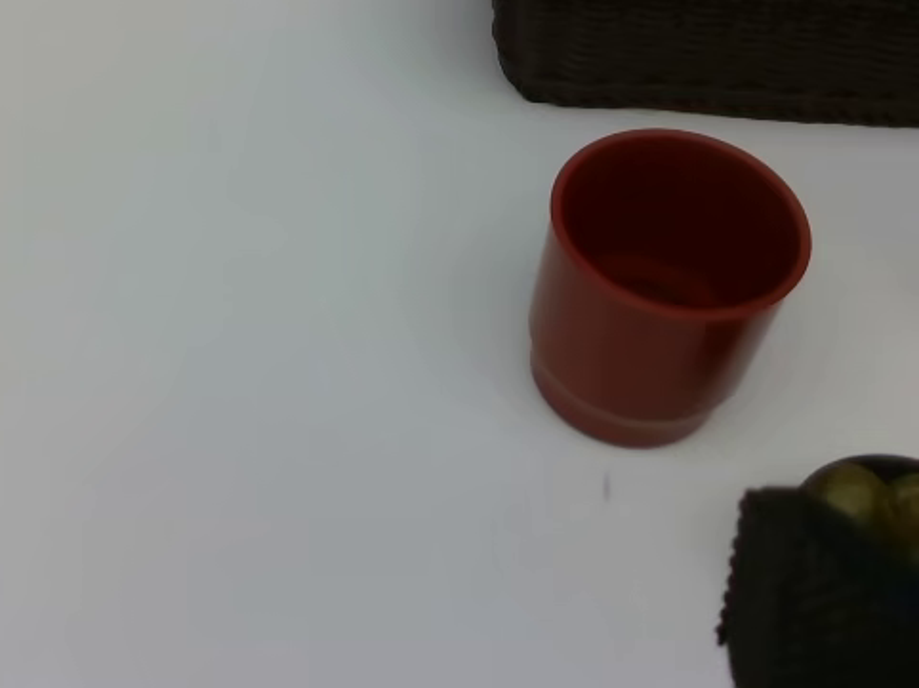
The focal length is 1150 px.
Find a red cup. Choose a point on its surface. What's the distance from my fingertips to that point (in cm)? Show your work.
Where the fingertips would meet: pixel (351, 532), depth: about 12.4 cm
Red cup: pixel (679, 244), depth: about 42.3 cm
Ahead = object depth - fingertip depth = 42.3 - 12.4 = 29.9 cm
Right of the fingertips: about 12.8 cm
Down from the fingertips: about -3.2 cm
Distance = sqrt(ahead^2 + right^2 + down^2) = sqrt(29.9^2 + 12.8^2 + (-3.2)^2) = 32.7 cm
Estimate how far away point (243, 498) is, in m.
0.392
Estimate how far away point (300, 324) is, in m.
0.440
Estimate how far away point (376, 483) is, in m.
0.398
